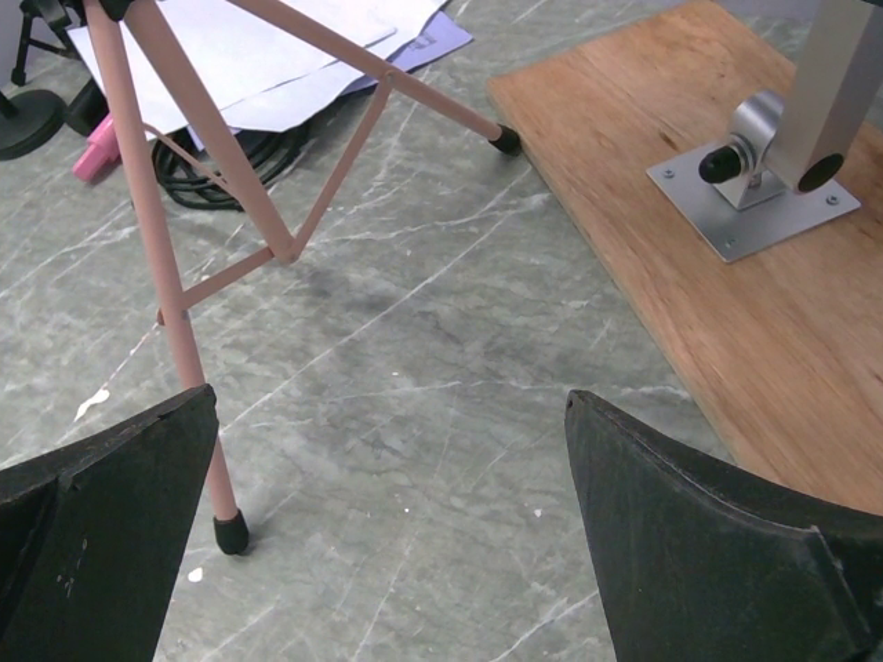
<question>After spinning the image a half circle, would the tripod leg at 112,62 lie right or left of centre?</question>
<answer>right</answer>
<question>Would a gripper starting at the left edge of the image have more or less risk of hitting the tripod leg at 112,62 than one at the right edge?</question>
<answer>more</answer>
